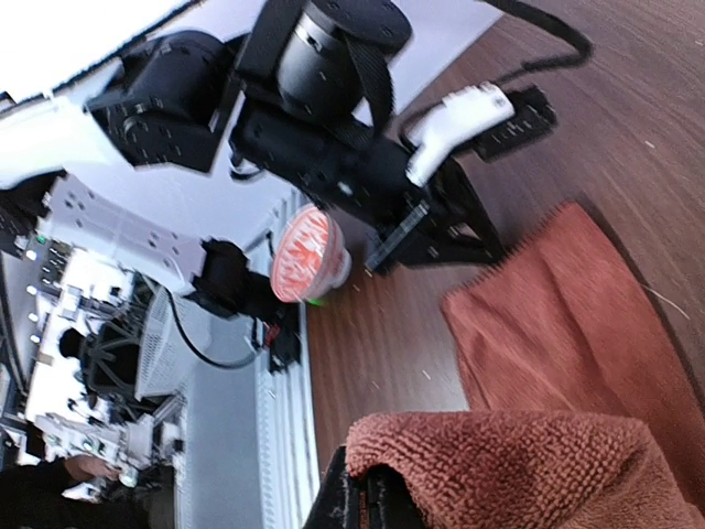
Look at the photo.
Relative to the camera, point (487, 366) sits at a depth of 25.5 cm.
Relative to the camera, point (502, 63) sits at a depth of 34.2 cm.
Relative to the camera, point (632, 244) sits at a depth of 19.6 cm.
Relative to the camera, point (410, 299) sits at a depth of 34.1 cm.
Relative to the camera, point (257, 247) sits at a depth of 67.7 cm.
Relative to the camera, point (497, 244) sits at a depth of 25.8 cm.
